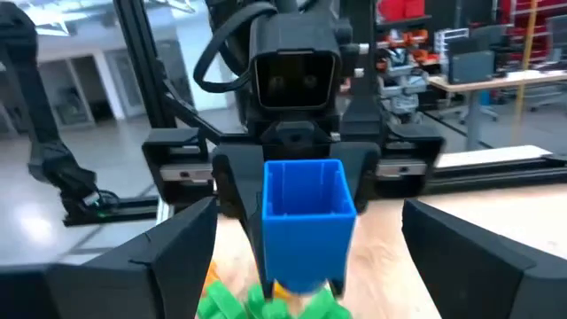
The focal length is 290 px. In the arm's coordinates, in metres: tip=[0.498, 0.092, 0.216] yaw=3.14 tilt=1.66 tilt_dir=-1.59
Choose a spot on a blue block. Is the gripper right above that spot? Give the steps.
Blue block: pixel (307, 205)
Spot straight below the gripper: (321, 275)
Offset right in the picture ≈ -0.001 m
Offset up in the picture ≈ 0.016 m
Picture right, in the arm's axes = (cos(yaw), sin(yaw)) = (cos(3.14), sin(3.14)) = (-1.000, 0.002)
Picture up, in the arm's axes = (-sin(yaw), cos(yaw)) = (-0.002, -1.000)
Move = offset right × picture right + offset up × picture up = -0.001 × (-1.000, 0.002) + 0.016 × (-0.002, -1.000) = (0.001, -0.016) m
Goal = tip + move = (0.498, 0.092) + (0.001, -0.016) = (0.499, 0.076) m
Distance to move = √(0.001² + (-0.016)²) = 0.016 m
Lined up (within 0.02 m)? 0.016 < 0.02, so yes
